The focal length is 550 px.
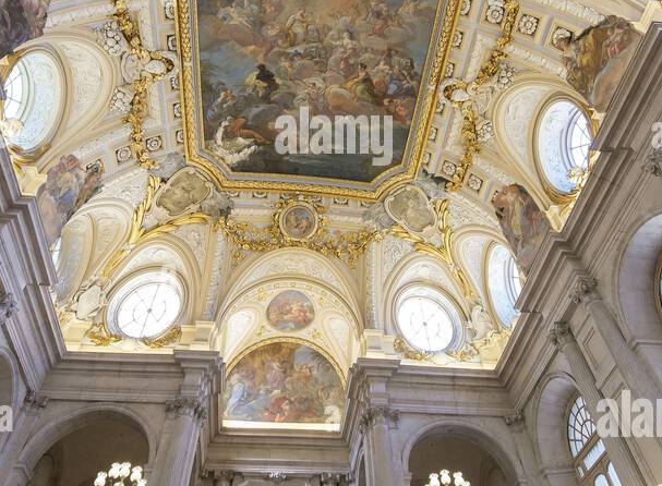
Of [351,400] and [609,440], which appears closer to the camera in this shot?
[609,440]

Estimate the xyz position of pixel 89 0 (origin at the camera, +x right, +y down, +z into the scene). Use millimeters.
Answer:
(-5149, -5221, 11299)

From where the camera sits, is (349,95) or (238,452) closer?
(349,95)

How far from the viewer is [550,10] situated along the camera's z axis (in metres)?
11.5

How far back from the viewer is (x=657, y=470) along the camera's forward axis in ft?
31.8

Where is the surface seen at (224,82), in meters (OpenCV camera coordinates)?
(-2.77, -4.23, 13.92)

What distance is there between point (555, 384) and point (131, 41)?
12854 mm

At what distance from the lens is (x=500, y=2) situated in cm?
1215

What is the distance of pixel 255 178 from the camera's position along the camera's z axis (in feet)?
54.1

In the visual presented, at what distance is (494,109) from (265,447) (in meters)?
12.0

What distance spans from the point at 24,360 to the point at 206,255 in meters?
5.74

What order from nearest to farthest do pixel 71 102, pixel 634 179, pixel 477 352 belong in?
pixel 634 179 → pixel 71 102 → pixel 477 352

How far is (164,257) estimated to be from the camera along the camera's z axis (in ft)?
55.2

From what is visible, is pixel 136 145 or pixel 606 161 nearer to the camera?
pixel 606 161

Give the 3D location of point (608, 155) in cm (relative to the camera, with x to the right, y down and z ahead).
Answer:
(534, -175, 1048)

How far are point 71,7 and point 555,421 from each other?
14643 mm

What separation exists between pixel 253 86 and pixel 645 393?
10868 millimetres

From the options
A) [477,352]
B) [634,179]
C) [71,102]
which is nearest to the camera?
[634,179]

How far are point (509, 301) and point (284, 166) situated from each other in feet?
25.0

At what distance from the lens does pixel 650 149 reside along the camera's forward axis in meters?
9.41

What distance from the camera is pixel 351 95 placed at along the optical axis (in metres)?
14.3

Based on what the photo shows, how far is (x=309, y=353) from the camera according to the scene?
754 inches

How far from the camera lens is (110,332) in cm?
1560
